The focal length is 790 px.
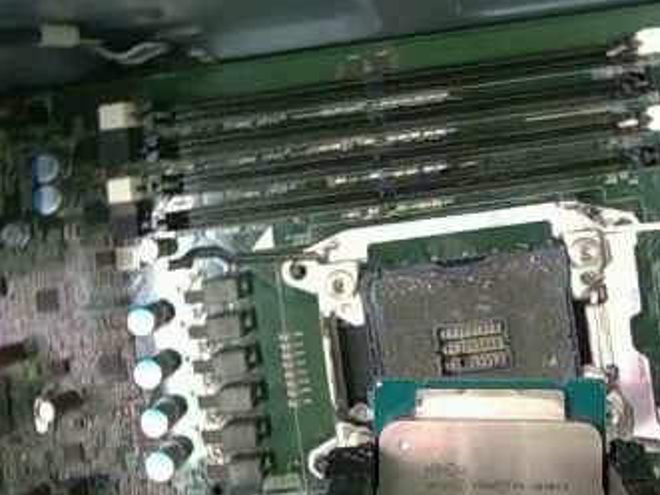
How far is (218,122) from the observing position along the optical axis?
233 millimetres

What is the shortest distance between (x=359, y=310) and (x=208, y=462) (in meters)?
0.063

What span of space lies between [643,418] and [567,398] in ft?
0.228

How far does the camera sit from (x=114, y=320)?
24.5cm

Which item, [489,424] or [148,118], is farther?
[148,118]

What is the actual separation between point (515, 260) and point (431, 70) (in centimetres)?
5.9

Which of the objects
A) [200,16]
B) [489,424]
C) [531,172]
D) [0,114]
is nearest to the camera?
[489,424]

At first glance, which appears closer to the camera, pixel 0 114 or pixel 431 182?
pixel 431 182

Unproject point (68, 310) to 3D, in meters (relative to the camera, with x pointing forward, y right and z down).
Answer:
(0.247, -0.075, 0.018)

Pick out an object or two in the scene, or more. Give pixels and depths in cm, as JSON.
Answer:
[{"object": "square black-framed socket", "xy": [467, 328], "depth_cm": 22.6}, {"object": "green motherboard", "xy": [50, 282], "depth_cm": 24.7}]

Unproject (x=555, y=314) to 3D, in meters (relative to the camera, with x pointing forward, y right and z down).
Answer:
(0.220, 0.064, 0.019)

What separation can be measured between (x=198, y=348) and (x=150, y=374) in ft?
0.048

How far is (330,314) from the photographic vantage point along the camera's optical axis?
0.230m

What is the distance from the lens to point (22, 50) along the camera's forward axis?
0.199 m

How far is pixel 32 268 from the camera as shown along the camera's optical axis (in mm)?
248

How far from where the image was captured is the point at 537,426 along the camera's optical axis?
0.150m

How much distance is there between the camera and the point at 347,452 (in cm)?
15.6

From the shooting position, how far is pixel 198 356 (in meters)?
0.241
